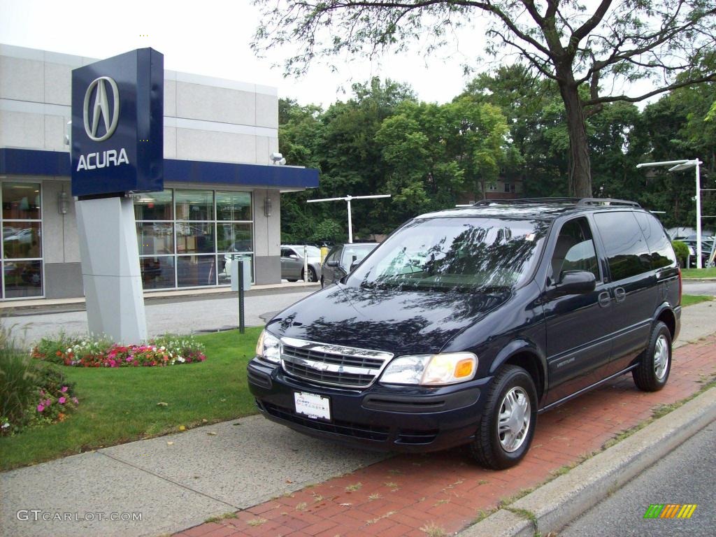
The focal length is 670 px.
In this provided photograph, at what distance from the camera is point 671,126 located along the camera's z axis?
176 feet

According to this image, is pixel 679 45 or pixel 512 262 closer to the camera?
pixel 512 262

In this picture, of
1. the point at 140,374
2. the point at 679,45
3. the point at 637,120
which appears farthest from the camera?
the point at 637,120

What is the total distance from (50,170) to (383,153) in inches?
1552

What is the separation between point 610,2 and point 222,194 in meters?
14.4

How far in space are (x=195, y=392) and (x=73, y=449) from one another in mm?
1785

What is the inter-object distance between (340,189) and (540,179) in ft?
62.8

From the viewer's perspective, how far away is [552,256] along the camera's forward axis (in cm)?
540

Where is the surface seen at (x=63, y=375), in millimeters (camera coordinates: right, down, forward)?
(-2637, 963, 5980)

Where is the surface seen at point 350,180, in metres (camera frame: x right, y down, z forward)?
(-0.61, -7.34, 55.75)

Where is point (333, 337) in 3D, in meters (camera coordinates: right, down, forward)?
(-0.17, 0.47, 4.55)

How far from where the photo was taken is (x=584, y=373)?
18.2 feet

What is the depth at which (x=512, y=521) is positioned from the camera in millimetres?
3758

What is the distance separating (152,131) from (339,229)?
45051 mm

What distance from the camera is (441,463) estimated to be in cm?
476

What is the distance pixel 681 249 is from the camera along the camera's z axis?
2831 centimetres

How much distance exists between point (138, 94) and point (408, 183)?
155 ft

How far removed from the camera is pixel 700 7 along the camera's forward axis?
1222 cm

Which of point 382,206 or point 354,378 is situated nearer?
point 354,378

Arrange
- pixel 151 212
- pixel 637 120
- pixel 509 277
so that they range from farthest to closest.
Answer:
pixel 637 120 > pixel 151 212 > pixel 509 277

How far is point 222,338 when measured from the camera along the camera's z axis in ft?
34.5

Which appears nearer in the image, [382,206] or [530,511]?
[530,511]

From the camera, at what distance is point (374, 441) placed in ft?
14.1
